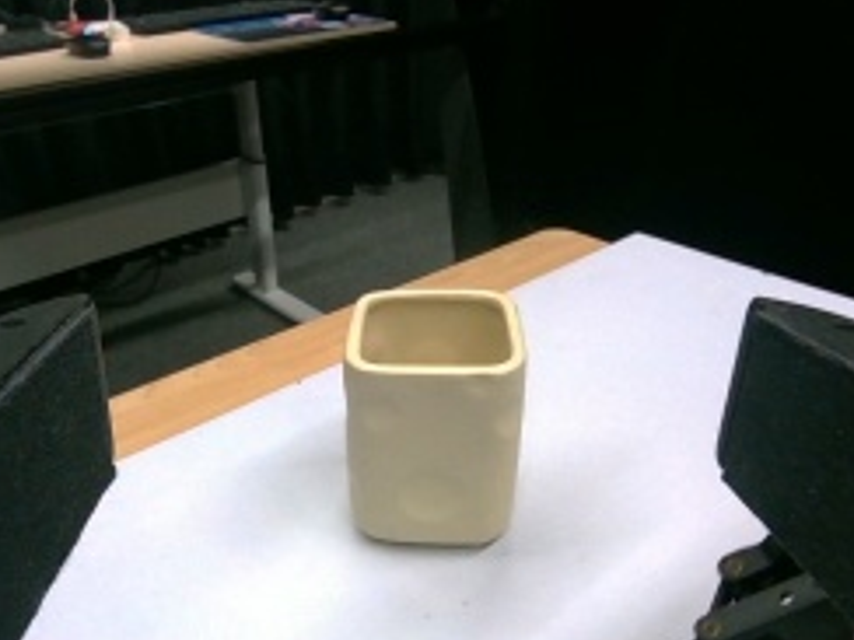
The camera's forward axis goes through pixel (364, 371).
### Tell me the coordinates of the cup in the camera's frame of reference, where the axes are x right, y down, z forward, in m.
(0.021, 0.039, 0.351)

